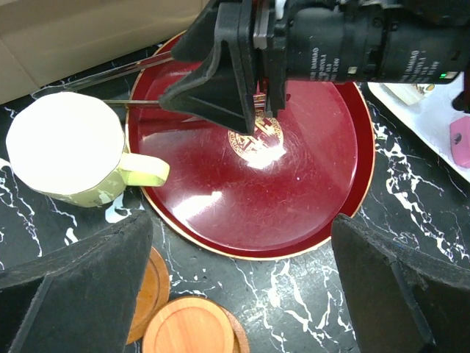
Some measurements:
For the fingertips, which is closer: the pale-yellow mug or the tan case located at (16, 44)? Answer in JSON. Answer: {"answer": "pale-yellow mug"}
